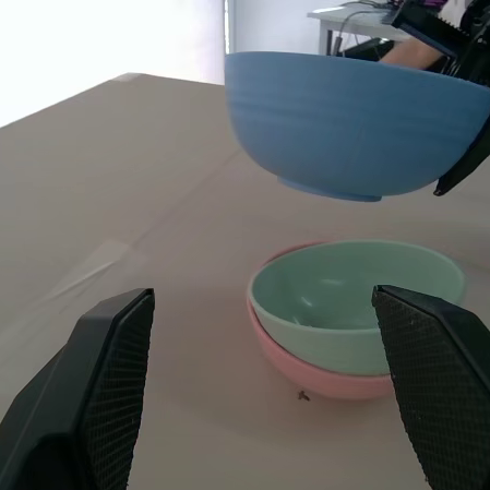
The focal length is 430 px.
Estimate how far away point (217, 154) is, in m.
0.571
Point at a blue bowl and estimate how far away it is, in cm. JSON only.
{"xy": [345, 128], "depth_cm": 19.7}
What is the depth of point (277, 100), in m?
0.205
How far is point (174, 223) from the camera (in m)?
0.452
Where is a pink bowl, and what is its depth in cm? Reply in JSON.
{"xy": [330, 384], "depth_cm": 24.1}
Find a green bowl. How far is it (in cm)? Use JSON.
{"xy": [310, 295], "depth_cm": 31.7}
